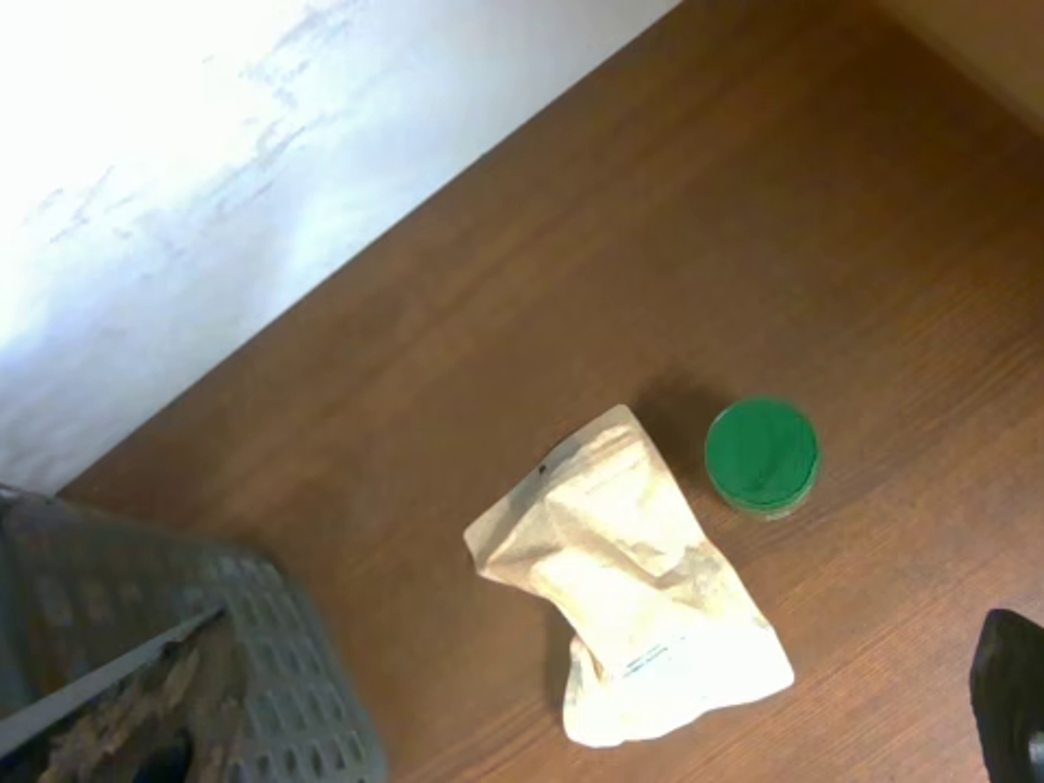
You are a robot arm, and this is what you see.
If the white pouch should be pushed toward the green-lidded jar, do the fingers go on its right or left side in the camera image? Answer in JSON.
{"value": "left"}
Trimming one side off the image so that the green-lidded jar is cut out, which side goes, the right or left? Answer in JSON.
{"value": "right"}
